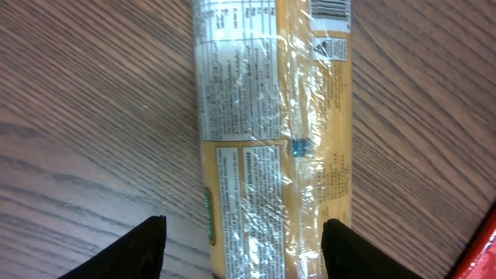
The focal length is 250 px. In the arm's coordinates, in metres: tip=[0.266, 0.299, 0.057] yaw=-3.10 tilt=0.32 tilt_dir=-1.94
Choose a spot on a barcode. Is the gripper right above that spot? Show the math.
Barcode: at (331, 11)
Where the gripper would land: (238, 201)
Gap right in the image ≈ 0.044 m
Gap up in the image ≈ 0.090 m
Image right, in the arm's axes = (cos(yaw), sin(yaw)) = (cos(-3.10), sin(-3.10)) = (-0.999, -0.042)
Image up, in the arm's axes = (-sin(yaw), cos(yaw)) = (0.042, -0.999)
Move = gap right × image right + gap up × image up = 0.044 × (-0.999, -0.042) + 0.090 × (0.042, -0.999) = (-0.040, -0.092) m
Target = tip + move = (0.266, 0.299) + (-0.040, -0.092) = (0.226, 0.207) m
Distance to move = √((-0.040)² + (-0.092)²) = 0.100 m
Lined up (within 0.02 m)? 0.100 ≥ 0.02, so no
